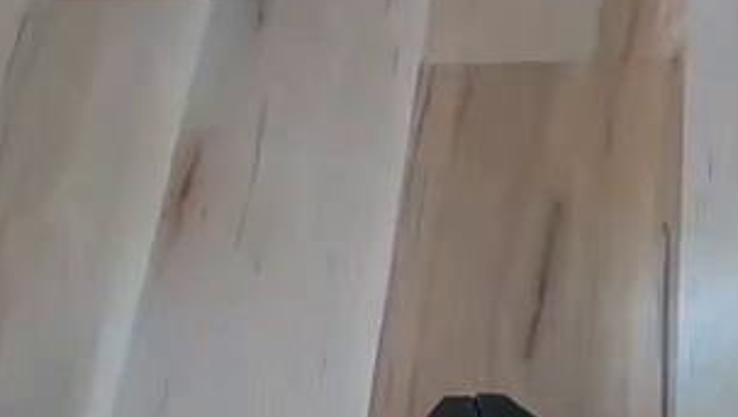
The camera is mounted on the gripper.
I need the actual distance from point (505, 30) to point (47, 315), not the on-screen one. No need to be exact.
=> Approximately 9 cm.
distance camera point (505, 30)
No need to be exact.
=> It's 14 cm away.
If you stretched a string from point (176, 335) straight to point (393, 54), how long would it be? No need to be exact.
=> It's about 6 cm.
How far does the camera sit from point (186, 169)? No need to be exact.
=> 14 cm, roughly.
